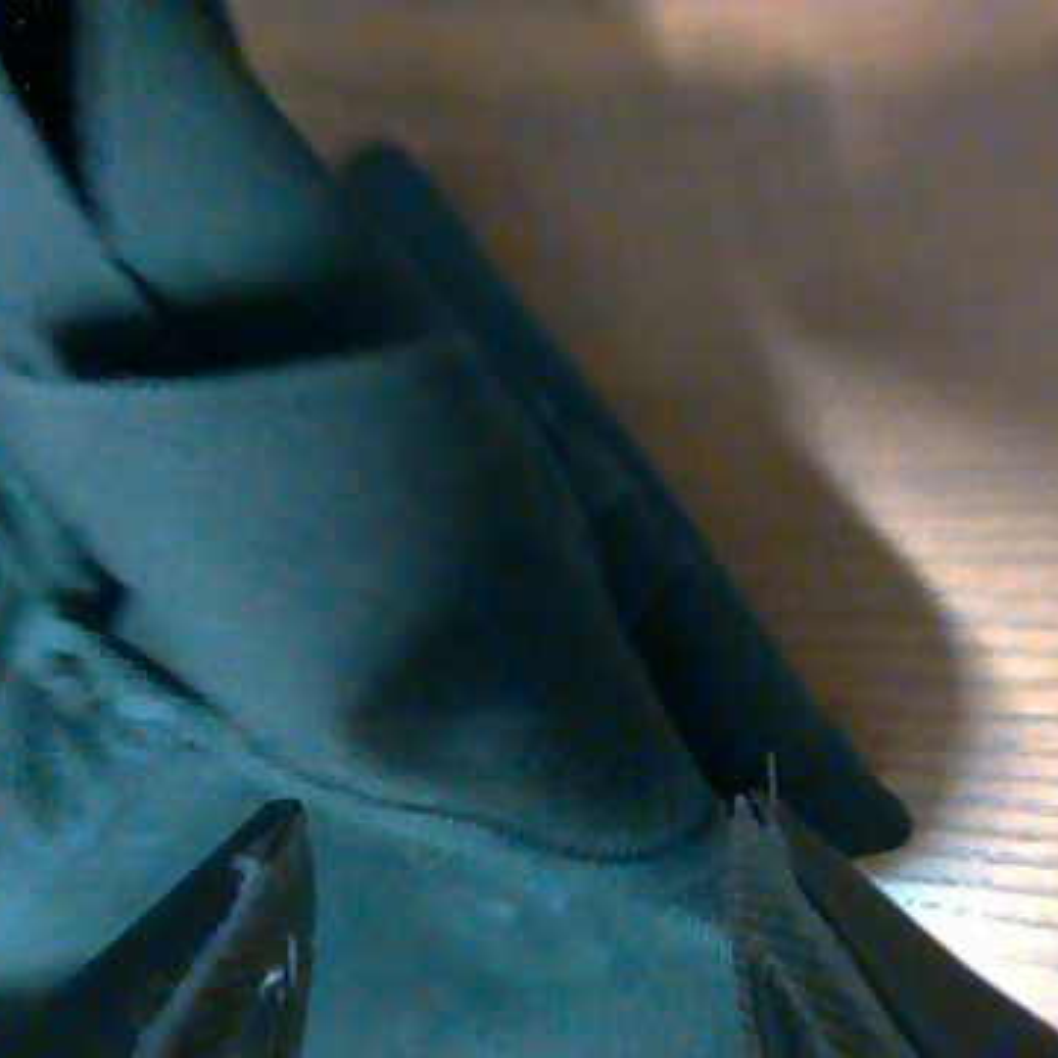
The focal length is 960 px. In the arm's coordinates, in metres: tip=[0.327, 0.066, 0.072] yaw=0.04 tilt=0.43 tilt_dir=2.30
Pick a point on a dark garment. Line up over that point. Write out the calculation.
Dark garment: at (251, 553)
Spot straight below the gripper: (591, 750)
Error right in the picture ~ -0.040 m
Error up in the picture ~ 0.029 m
Picture right, in the arm's axes = (cos(yaw), sin(yaw)) = (cos(0.04), sin(0.04)) = (0.999, 0.040)
Picture up, in the arm's axes = (-sin(yaw), cos(yaw)) = (-0.040, 0.999)
Move = error right * picture right + error up * picture up = -0.040 * (0.999, 0.040) + 0.029 * (-0.040, 0.999) = (-0.041, 0.027) m
New position = tip + move = (0.327, 0.066) + (-0.041, 0.027) = (0.286, 0.093) m
Length of the move = sqrt((-0.041)**2 + 0.027**2) = 0.049 m
Already lined up (within 0.02 m)? 0.049 >= 0.02, so no
